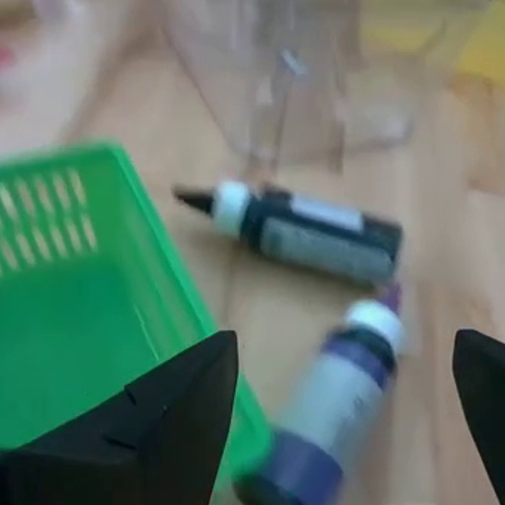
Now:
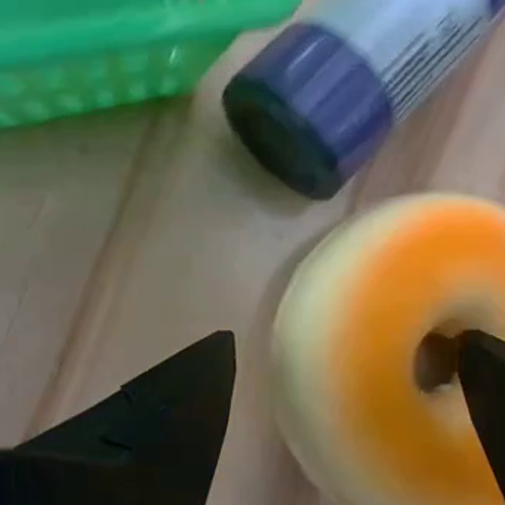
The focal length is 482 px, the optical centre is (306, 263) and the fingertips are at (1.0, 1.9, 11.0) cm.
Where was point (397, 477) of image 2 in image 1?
out of view
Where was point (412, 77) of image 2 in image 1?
[347, 443]
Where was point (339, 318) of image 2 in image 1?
out of view
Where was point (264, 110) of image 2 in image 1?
[263, 492]
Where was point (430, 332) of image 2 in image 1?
out of view
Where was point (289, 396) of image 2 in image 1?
out of view
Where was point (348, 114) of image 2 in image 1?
[314, 480]
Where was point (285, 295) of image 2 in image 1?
out of view
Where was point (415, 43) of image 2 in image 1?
[344, 424]
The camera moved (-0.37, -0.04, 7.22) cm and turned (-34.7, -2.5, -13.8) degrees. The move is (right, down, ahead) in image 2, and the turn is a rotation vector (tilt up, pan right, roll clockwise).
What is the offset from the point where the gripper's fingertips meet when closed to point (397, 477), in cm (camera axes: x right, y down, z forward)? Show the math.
Match in image 1: out of view, so can't triangulate
Estimated depth ≈ 10.2 cm
Right of the camera = (x - centre x) × depth / focal length = (397 - 306) × 10.2 / 482 = 1.9 cm
Down from the camera = (y - centre y) × depth / focal length = (477 - 263) × 10.2 / 482 = 4.5 cm
Offset = (right, down, depth) - fingertips = (1.9, 4.5, 10.2) - (1.0, 1.9, 11.0) = (0.9, 2.6, -0.8) cm
Between the fingers? no
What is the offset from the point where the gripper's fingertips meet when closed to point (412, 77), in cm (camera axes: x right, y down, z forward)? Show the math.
Match in image 1: (347, 443)
Lens distortion: small
Corrected for the turn = (347, 443) rotated by (34.7, 2.5, 13.8) degrees = (359, 151)
Disparity in y = 151 - 77 = 74 px
Pixels from centre = 151 - 263 = -112 px
Depth = (focal length × move down - pixels from centre × move ahead) / disparity = (482 × (-0.04) - (-112) × 7.22) / 74 = (-19.28 - (-808.64)) / 74 = 789.36 / 74 = 10.7 cm
Right of the camera = (x - centre x) × depth / focal length = (412 - 306) × 10.7 / 482 = 2.4 cm
Down from the camera = (y - centre y) × depth / focal length = (77 - 263) × 10.7 / 482 = -4.1 cm
Offset = (right, down, depth) - fingertips = (2.4, -4.1, 10.7) - (1.0, 1.9, 11.0) = (1.4, -6.0, -0.3) cm
Between the fingers? no
